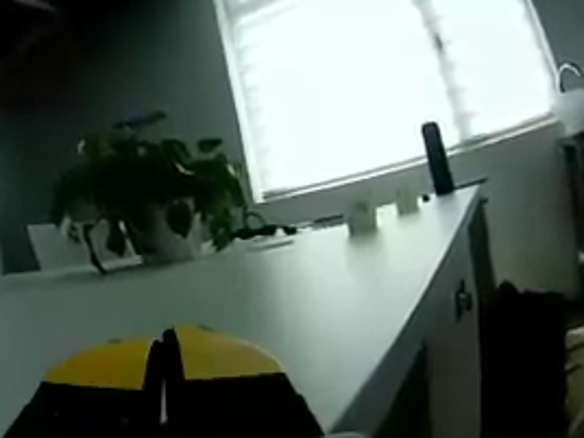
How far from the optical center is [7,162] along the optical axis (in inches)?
126.97

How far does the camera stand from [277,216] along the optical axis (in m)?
2.32

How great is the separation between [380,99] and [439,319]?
78.54 inches

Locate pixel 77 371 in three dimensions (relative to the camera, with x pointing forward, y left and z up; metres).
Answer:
(0.092, 0.045, -0.037)

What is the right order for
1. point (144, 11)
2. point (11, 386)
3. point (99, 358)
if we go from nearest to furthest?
point (99, 358) → point (11, 386) → point (144, 11)

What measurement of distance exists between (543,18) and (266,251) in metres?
1.92

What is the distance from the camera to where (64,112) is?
2951 mm

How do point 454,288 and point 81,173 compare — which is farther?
point 81,173

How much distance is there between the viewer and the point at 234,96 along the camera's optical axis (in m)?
2.42

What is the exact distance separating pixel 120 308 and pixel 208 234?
524 mm

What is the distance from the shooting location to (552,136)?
5.980 feet

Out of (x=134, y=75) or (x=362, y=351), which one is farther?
(x=134, y=75)

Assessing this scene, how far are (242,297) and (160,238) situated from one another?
526 mm

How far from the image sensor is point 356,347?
212mm

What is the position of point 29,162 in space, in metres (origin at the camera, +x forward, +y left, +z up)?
(3.105, 2.017, 0.376)

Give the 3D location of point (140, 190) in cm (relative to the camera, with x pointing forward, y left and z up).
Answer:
(86.4, 29.6, 5.2)

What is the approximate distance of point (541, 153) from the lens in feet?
6.08

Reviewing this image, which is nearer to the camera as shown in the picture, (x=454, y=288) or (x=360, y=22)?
(x=454, y=288)

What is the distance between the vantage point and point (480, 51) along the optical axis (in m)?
1.98

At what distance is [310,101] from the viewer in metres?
2.31

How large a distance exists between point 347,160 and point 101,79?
5.857 ft

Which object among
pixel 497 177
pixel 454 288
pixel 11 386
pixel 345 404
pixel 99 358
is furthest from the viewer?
pixel 497 177

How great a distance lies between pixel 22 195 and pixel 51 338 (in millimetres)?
3428
